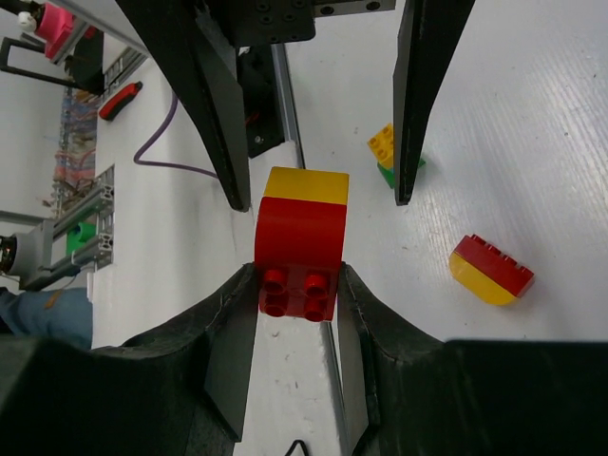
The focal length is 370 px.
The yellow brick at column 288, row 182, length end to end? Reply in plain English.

A ruler laid along the yellow brick at column 288, row 182 would read about 3.0 cm.

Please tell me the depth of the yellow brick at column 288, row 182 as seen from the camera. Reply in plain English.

The depth at the yellow brick at column 288, row 182 is 14.3 cm.

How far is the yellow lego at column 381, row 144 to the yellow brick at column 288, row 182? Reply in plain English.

Straight-line distance, the yellow lego at column 381, row 144 to the yellow brick at column 288, row 182: 25.4 cm.

